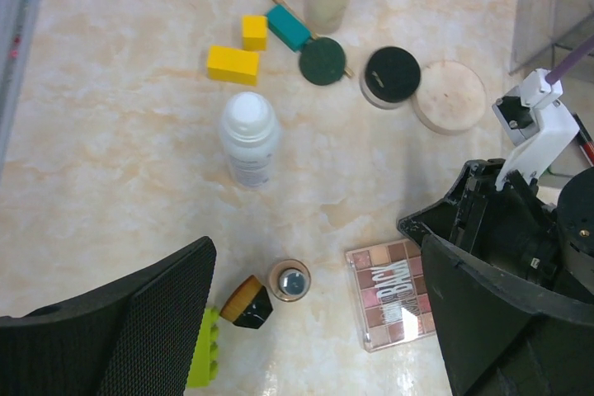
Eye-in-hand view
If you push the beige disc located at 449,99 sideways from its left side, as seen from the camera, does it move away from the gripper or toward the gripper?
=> Away from the gripper
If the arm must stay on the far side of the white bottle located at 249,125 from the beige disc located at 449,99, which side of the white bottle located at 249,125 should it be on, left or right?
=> Left
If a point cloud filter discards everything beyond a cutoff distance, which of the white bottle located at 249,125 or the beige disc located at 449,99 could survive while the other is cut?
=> The white bottle
